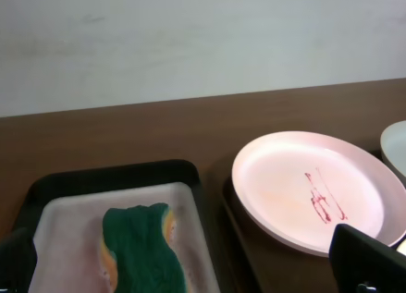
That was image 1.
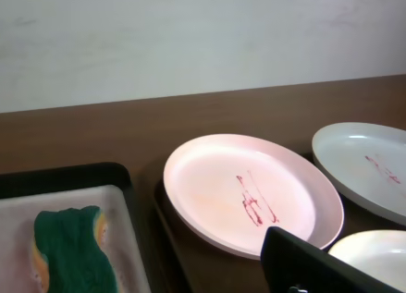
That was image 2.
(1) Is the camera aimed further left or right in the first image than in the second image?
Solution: left
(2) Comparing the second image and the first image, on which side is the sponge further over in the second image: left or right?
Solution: left
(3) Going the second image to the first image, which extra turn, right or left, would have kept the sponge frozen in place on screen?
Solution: right
